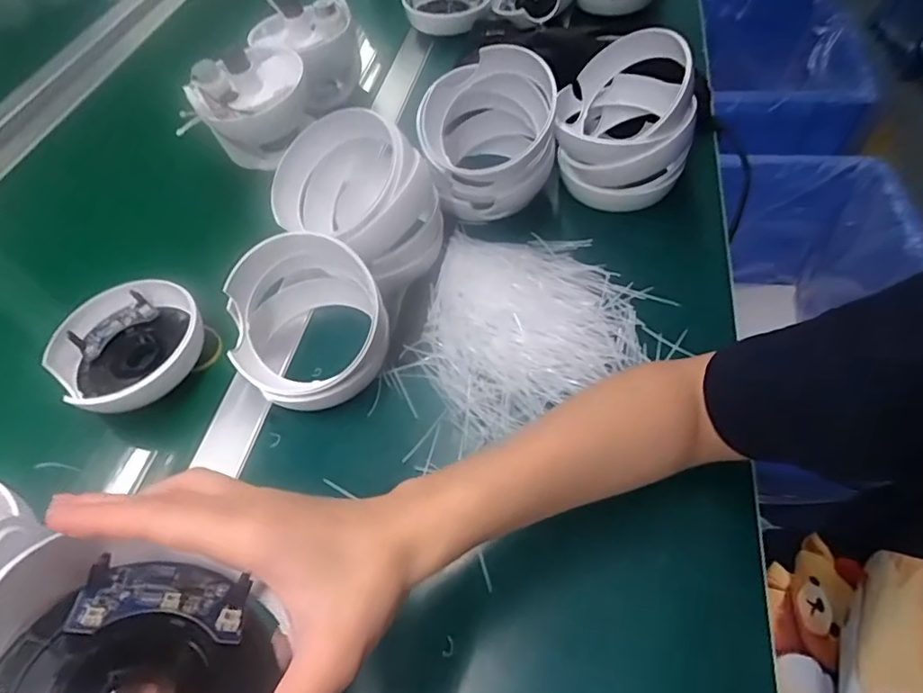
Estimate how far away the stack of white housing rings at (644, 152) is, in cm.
49.6
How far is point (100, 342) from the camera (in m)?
0.43
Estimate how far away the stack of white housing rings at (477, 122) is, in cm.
50.2
